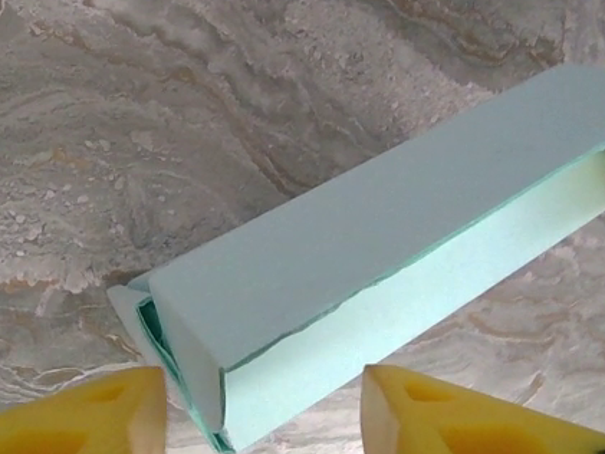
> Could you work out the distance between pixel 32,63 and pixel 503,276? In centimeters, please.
~19.1 cm
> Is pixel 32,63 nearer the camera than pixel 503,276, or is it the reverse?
pixel 503,276
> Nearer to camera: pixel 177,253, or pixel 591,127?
pixel 591,127
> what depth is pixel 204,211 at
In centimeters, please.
~23.9 cm
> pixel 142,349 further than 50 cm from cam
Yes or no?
no
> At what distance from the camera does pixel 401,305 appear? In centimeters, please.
~15.0 cm
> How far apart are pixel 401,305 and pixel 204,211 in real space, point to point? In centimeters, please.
~11.4 cm
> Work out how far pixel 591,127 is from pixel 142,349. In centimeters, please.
~17.2 cm
